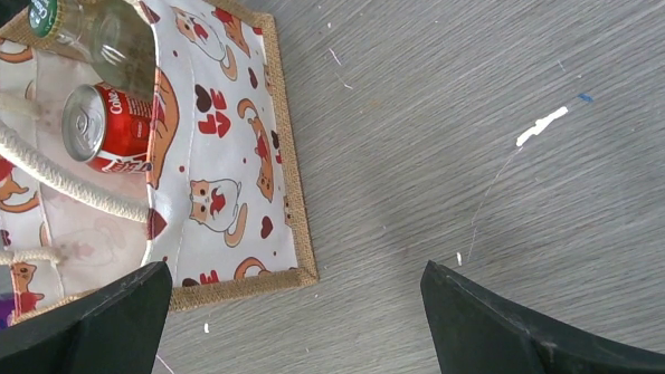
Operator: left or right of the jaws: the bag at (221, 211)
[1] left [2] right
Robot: 1
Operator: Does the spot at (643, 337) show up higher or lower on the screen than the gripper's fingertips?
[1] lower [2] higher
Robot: 1
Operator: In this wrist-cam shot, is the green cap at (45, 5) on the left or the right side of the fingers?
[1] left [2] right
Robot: 1
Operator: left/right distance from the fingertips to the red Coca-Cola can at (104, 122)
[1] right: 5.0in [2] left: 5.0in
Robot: 2
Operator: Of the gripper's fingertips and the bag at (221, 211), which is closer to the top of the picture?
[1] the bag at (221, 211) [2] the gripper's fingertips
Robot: 1
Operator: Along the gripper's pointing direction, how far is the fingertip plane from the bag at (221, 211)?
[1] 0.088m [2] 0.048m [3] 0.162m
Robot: 1
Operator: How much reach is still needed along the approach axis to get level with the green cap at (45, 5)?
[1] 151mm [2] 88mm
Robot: 1
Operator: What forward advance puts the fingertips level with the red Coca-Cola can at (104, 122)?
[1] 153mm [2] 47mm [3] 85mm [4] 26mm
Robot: 1
